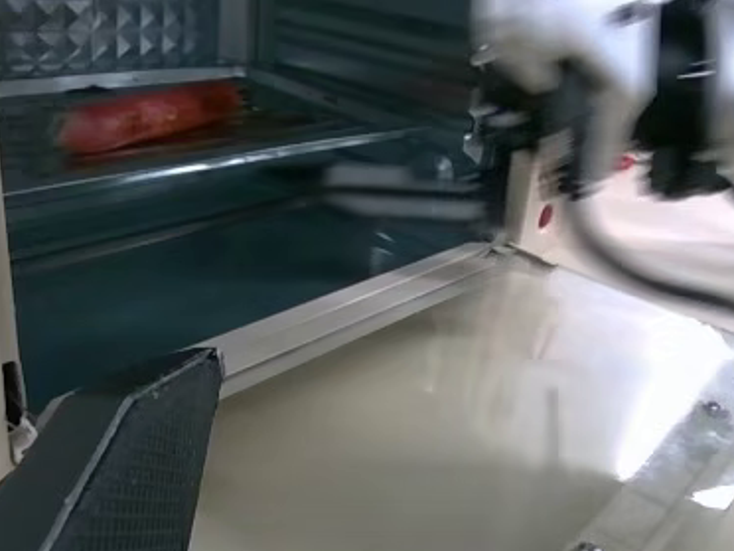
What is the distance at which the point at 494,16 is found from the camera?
20.7cm

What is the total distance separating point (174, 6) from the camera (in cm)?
43.2

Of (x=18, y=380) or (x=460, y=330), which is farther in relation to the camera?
(x=460, y=330)

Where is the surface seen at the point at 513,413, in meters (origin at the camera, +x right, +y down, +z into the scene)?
(0.062, 0.059, 0.324)

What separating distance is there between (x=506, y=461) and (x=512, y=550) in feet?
0.156

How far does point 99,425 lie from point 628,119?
0.198m

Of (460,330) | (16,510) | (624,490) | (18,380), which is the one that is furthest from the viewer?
(460,330)

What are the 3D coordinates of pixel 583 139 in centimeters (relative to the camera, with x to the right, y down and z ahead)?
(6.5, -4.1, 23.4)

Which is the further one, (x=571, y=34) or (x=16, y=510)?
(x=571, y=34)

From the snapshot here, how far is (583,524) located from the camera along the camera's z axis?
0.863 feet

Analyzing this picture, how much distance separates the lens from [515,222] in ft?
1.250

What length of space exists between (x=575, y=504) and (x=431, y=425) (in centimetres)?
6.7

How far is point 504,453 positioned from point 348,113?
215 mm

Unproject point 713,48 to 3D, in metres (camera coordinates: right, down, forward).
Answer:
(0.101, -0.066, 0.223)

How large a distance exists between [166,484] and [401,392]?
10.17 inches

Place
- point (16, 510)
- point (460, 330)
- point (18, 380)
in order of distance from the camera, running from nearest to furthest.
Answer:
1. point (16, 510)
2. point (18, 380)
3. point (460, 330)

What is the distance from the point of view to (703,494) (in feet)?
0.918

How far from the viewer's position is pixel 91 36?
0.412 meters

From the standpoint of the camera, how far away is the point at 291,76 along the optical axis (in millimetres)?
455

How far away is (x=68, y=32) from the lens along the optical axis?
404 millimetres

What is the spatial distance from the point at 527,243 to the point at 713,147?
16.1 centimetres

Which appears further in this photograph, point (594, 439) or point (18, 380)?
point (594, 439)

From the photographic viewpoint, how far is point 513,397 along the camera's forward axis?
1.101 ft
